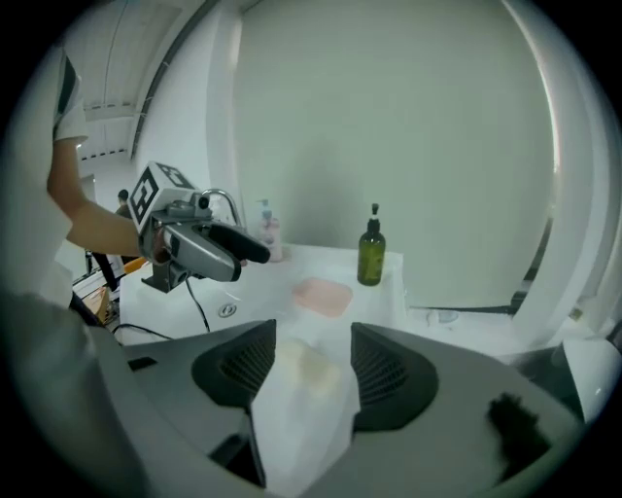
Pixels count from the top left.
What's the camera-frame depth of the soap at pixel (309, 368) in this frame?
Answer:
about 16.9 centimetres
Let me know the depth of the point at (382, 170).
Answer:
about 44.6 centimetres
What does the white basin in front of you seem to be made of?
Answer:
It seems to be made of smooth, glossy ceramic or a similar hard material.
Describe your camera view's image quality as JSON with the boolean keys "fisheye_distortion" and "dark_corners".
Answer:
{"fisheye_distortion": true, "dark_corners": true}
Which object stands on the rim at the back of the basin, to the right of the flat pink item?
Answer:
A green pump bottle
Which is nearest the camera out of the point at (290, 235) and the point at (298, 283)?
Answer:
the point at (298, 283)
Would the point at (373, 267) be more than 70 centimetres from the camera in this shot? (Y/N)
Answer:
N
